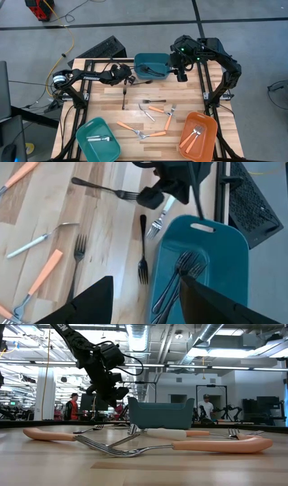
Question: The silver fork located at [158, 221] is how far from the camera?
a: 54 cm
b: 24 cm
c: 36 cm
Answer: a

Question: Point [167, 249] is how far from the camera?
a: 116 cm
b: 53 cm
c: 557 cm
d: 254 cm
Answer: b

Question: Point [11, 207] is how far from the camera?
a: 73 cm
b: 27 cm
c: 45 cm
Answer: c

Question: Point [263, 213] is how far from the camera?
a: 428 cm
b: 101 cm
c: 880 cm
d: 208 cm
Answer: b

Question: Point [251, 295] is how far from the camera?
a: 155 cm
b: 311 cm
Answer: a

